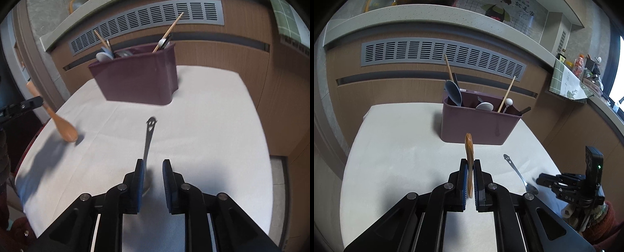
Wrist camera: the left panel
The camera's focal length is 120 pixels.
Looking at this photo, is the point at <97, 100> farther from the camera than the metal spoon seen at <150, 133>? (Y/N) Y
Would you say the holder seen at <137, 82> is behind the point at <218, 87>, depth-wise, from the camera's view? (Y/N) N
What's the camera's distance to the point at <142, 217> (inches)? about 4.3 inches
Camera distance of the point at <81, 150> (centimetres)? about 19.8 centimetres
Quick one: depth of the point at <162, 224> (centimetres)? about 10.0 centimetres
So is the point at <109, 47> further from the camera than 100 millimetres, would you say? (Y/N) Y
